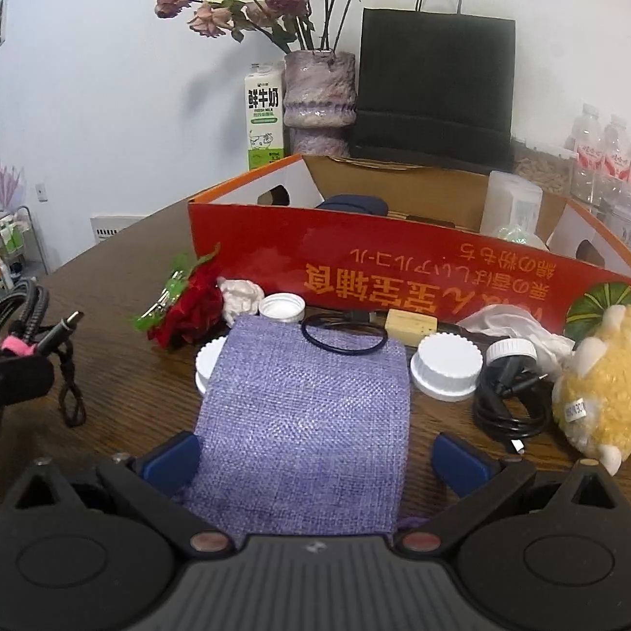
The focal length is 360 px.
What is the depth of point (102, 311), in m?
0.262
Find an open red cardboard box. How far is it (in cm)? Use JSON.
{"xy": [365, 262], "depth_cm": 21.6}
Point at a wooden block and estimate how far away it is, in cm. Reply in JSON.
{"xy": [411, 323], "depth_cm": 21.9}
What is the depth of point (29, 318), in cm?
13.9
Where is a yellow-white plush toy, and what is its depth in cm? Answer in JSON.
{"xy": [618, 383], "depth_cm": 12.2}
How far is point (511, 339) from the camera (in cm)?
18.0
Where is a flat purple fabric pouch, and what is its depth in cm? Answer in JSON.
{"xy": [307, 417], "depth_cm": 16.6}
